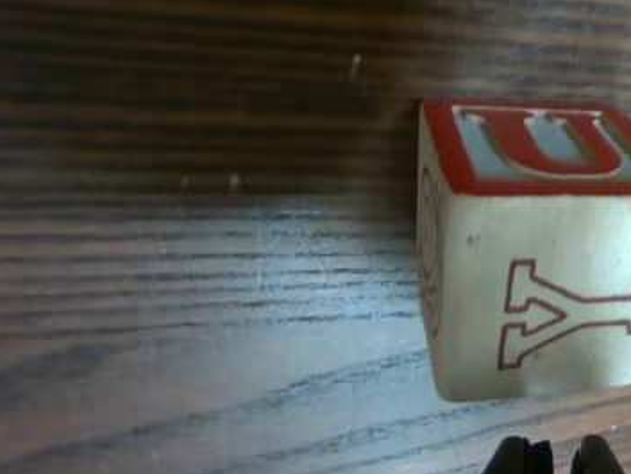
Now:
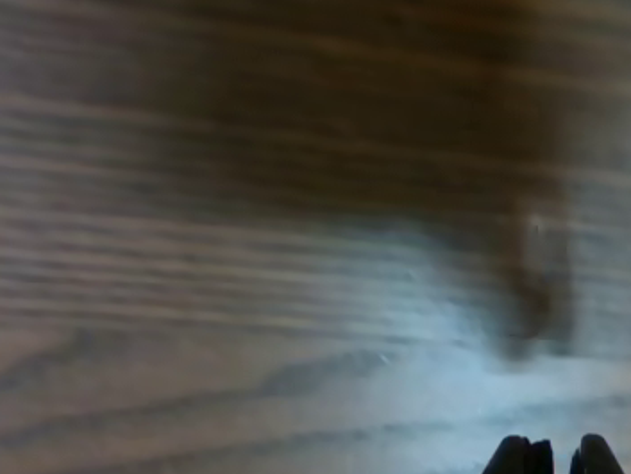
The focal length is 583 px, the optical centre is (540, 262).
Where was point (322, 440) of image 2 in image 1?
[59, 455]
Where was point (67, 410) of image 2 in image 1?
out of view
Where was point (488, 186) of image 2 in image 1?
[156, 142]
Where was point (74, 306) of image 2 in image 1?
out of view
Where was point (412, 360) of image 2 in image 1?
[135, 350]
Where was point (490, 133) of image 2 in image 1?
[134, 78]
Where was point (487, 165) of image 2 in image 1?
[144, 117]
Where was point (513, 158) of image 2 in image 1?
[174, 106]
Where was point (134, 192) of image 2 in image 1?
out of view
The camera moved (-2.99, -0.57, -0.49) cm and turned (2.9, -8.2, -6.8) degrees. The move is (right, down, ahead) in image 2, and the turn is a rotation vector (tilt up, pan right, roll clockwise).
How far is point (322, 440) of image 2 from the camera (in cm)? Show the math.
Match in image 1: (59, 455)
Lens distortion: too large to triangulate
Depth ~ 11.7 cm
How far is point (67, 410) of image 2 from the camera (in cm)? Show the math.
Match in image 1: out of view, so can't triangulate
Depth ~ 10.7 cm
